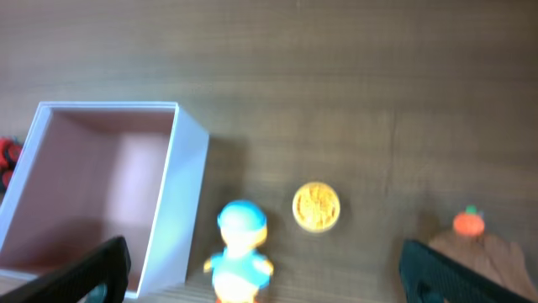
### Quick check: fingertips to the toy seen at (241, 268), along the approach axis, how far? No need to be exact.
13 cm

### In this picture, the container seen at (105, 183) is left of the gripper or right?
left

### Need the left-right offset of the toy seen at (241, 268) wrt the fingertips. No need to be exact.
left by 3 cm

### Is the blue hat seen at (241, 217) further left than the gripper is?
yes

### From the tips of the fingers, how far forward along the approach axis is the blue hat seen at (241, 217)? No need to be exact.
16 cm

### How far forward until the jaws are level with the container seen at (105, 183)? No need to be exact.
26 cm

### How close are the fingertips to the yellow disc seen at (316, 202), distance-wise? No need to be exact.
22 cm

